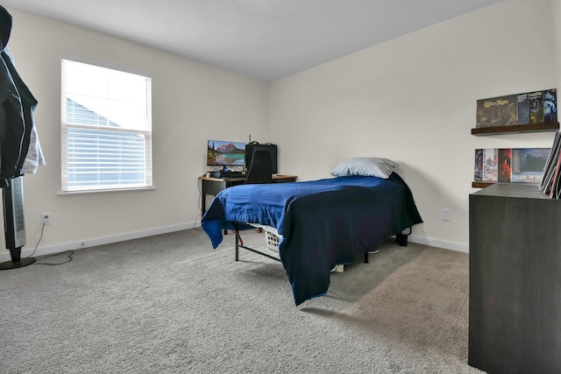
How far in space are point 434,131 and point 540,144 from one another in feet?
2.93

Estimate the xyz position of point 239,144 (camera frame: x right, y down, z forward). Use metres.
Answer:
(-0.68, -0.72, 4.47)

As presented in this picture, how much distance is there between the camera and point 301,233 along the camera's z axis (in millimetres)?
1671

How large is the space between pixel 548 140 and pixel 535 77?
585 mm

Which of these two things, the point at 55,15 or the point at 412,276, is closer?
the point at 412,276

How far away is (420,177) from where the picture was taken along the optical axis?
3.13 m

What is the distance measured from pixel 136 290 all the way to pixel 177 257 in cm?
74

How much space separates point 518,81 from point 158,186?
416 centimetres

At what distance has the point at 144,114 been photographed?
3.51m

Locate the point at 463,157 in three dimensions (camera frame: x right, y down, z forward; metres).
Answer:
(1.93, -0.31, 2.82)

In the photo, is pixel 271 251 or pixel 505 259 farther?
pixel 271 251

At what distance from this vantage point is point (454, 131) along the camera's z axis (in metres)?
2.88

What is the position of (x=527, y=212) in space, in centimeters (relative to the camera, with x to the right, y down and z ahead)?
(98, 10, 106)

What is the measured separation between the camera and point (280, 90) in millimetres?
4770

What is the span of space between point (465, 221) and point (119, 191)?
3956 millimetres

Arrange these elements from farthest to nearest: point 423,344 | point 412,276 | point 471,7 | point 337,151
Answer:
point 337,151, point 471,7, point 412,276, point 423,344

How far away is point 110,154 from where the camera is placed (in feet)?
10.6

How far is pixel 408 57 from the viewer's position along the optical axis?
10.4ft

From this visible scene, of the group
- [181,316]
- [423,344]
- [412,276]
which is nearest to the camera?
[423,344]

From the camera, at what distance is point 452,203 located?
2916 mm

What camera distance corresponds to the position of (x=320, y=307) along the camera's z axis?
1.72m

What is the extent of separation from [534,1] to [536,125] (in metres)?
1.14

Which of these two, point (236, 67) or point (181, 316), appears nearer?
point (181, 316)
